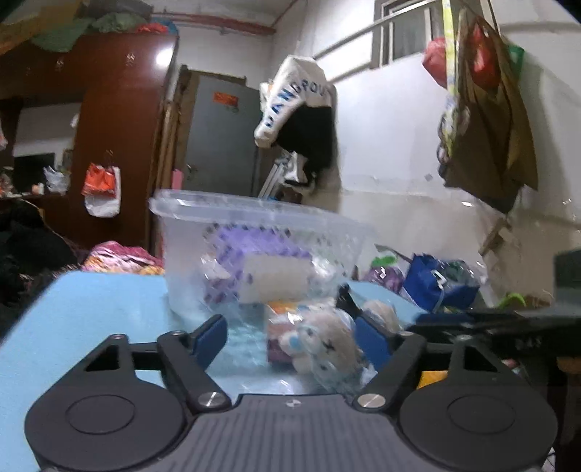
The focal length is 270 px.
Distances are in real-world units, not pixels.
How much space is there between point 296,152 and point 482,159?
1.05 m

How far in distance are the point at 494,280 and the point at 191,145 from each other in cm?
266.4

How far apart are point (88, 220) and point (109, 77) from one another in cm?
133.4

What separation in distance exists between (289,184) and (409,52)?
1089 mm

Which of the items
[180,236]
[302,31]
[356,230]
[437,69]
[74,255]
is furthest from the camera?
[302,31]

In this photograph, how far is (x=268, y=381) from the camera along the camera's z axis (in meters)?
0.21

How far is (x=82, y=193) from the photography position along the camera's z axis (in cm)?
178.7

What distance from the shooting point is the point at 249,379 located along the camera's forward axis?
0.21 m

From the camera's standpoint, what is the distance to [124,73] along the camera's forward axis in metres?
1.65

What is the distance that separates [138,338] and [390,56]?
1.65 meters

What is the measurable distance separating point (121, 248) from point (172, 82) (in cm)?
222.3

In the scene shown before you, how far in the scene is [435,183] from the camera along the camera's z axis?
885mm

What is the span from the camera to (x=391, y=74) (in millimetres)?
1026

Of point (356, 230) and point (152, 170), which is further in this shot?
point (152, 170)

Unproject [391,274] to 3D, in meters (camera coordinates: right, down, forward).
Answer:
(0.396, 0.066, 1.005)

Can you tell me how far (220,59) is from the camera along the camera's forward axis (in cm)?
241.5

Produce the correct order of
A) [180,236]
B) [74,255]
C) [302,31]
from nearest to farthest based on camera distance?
1. [180,236]
2. [74,255]
3. [302,31]

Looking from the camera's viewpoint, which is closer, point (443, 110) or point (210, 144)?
point (443, 110)

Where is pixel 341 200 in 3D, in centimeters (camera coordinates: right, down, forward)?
(28.0, -30.6, 141.5)

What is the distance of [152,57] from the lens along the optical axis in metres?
1.71

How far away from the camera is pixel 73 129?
1.83 meters

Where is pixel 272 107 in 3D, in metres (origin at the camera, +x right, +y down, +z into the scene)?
(-0.088, -0.764, 1.223)

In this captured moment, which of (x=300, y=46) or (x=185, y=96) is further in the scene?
(x=185, y=96)
